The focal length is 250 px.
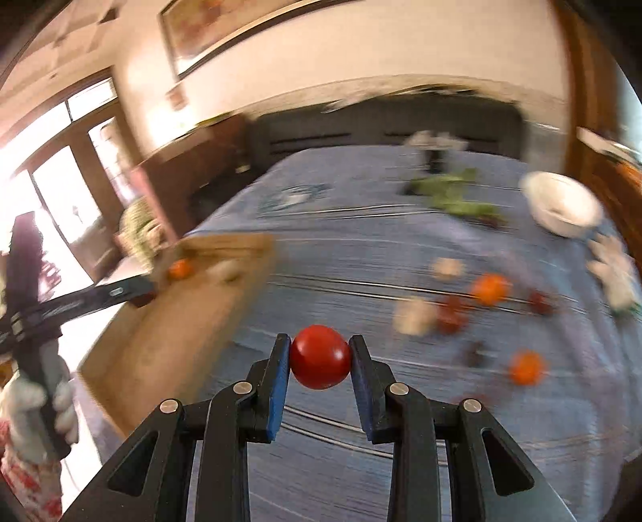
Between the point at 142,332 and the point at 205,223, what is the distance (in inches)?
10.98

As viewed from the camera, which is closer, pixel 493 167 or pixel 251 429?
pixel 251 429

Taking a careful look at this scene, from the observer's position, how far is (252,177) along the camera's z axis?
5.021 ft

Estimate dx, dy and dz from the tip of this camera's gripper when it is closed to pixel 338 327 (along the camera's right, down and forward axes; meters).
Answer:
(0.020, 0.014, 0.115)

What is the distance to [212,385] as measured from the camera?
0.219m

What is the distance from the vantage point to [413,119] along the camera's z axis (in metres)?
1.011

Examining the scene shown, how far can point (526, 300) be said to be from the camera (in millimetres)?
199

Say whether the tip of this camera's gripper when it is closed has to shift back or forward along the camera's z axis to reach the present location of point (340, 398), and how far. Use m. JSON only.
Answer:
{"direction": "forward", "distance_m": 0.060}

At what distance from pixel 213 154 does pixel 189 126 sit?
1093 mm

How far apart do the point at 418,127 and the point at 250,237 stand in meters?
1.156

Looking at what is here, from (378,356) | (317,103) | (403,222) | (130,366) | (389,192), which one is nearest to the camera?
(378,356)

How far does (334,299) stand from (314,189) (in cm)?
30.0

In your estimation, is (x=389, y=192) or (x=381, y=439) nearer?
(x=381, y=439)

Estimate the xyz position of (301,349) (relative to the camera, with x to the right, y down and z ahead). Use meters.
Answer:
(-0.007, 0.033, 0.108)

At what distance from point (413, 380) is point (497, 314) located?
0.116 m

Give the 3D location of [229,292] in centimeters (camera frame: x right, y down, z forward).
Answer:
(-11.4, 2.0, 31.0)

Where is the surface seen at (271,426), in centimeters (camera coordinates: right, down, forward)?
(-1.4, 4.7, 6.6)

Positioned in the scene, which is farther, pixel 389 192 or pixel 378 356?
pixel 389 192

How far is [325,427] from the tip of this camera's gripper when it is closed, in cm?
9.6

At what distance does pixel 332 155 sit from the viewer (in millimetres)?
624

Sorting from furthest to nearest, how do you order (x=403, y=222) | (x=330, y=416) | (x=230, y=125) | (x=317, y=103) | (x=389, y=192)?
(x=230, y=125) → (x=317, y=103) → (x=389, y=192) → (x=403, y=222) → (x=330, y=416)

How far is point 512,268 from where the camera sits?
228 mm

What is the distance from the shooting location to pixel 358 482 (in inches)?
5.26

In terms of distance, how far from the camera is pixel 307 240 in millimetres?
360

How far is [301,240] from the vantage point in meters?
0.362

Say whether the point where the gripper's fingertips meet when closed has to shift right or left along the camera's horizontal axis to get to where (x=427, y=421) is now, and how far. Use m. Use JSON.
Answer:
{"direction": "right", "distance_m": 0.032}

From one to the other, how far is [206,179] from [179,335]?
1528mm
